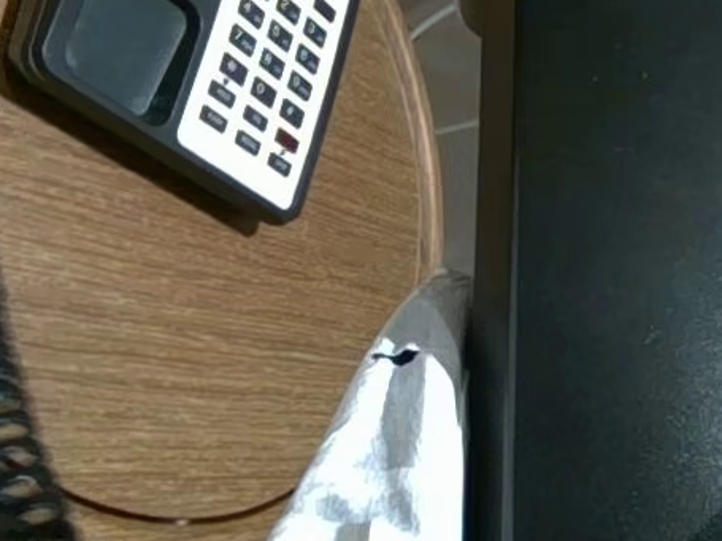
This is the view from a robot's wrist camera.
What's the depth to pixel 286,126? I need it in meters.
0.527m.
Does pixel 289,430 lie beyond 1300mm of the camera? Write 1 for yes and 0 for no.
0
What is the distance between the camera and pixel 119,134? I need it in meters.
0.472m.
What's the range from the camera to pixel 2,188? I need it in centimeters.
46.2cm.
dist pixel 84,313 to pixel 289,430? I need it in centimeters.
14.0cm.
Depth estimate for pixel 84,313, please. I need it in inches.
19.1in.
